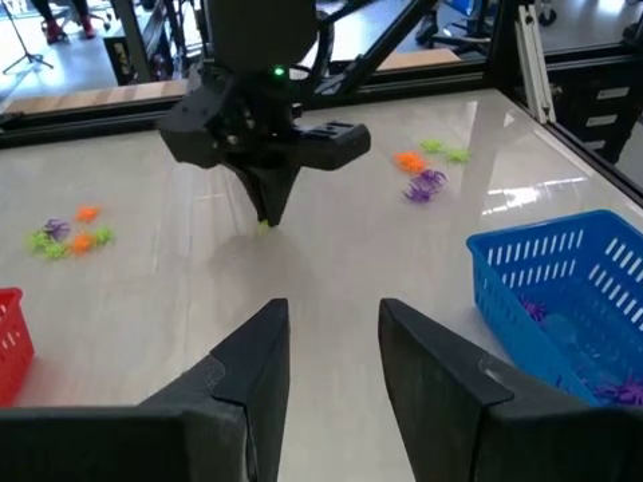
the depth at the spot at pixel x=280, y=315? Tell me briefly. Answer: The spot at pixel x=280, y=315 sits 94 millimeters from the camera.
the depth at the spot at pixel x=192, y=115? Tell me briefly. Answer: The spot at pixel x=192, y=115 sits 299 millimeters from the camera.
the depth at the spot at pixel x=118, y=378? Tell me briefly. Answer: The spot at pixel x=118, y=378 sits 299 millimeters from the camera.
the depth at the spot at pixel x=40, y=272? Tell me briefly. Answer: The spot at pixel x=40, y=272 sits 374 millimeters from the camera.
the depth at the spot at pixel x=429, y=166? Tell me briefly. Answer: The spot at pixel x=429, y=166 sits 480 millimeters from the camera.
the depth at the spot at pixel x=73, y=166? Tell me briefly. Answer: The spot at pixel x=73, y=166 sits 512 millimeters from the camera.
